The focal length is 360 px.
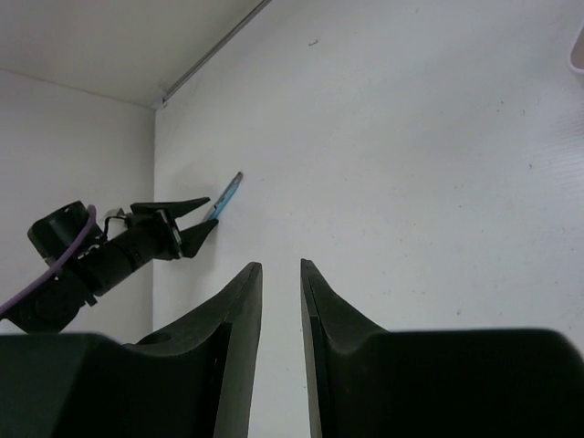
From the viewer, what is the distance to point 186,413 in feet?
0.20

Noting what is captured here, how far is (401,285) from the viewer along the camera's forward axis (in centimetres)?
34.6

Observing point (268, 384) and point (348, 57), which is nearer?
point (348, 57)

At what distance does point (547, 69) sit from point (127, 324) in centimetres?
81.7

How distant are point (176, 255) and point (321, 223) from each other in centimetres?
23.7

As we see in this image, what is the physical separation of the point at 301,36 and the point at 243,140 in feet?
0.56

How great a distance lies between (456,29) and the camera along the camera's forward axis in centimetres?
32.4

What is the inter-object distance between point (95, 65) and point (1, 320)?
54.1 centimetres

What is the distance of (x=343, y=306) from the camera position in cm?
9.5

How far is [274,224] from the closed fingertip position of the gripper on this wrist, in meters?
0.34

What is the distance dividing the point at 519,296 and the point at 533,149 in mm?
113

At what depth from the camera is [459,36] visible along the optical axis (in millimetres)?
322

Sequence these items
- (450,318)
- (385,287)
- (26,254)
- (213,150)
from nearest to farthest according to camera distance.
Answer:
(450,318) < (385,287) < (213,150) < (26,254)

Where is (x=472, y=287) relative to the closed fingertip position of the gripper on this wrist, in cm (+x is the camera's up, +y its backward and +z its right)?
(-3.6, -14.8, 15.3)

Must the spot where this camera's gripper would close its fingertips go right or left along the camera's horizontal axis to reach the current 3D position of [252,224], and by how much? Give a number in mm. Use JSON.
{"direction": "left", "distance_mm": 56}

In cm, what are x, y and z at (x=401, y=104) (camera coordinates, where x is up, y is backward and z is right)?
(11.8, -36.2, 10.8)

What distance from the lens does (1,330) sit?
375mm

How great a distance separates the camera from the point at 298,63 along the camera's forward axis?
48.3 centimetres

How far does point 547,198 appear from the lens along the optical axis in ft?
0.86

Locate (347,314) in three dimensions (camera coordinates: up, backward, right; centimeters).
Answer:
(-2.3, -8.9, 1.3)

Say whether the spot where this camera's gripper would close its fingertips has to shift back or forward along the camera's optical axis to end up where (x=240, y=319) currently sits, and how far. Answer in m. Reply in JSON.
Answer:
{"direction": "back", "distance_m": 0.050}

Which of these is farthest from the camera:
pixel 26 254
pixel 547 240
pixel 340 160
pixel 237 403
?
pixel 26 254

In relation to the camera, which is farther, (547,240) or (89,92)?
(89,92)

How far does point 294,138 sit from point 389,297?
24.1 cm

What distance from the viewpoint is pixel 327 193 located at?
42.6 cm

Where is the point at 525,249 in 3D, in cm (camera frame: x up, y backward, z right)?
(-2.1, -27.1, 17.6)

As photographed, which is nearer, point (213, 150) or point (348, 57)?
point (348, 57)
